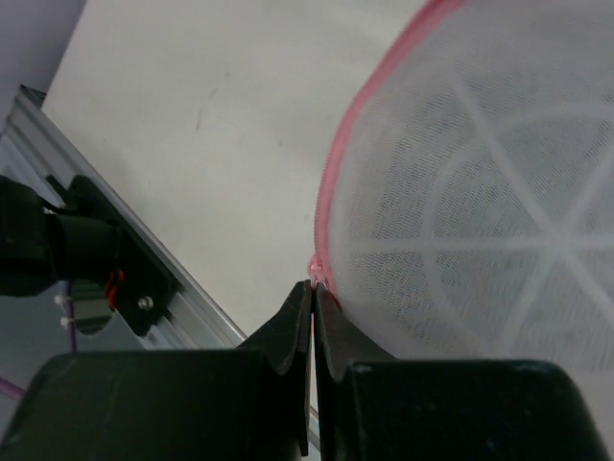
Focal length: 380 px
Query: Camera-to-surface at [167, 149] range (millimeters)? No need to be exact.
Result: 377
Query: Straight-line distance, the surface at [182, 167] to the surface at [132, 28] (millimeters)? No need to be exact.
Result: 187
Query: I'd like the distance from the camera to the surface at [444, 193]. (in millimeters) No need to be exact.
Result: 171
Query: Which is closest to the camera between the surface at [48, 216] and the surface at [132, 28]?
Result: surface at [48, 216]
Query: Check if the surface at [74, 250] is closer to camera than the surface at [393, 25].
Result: no
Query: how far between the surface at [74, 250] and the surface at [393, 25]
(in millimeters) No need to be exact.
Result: 325
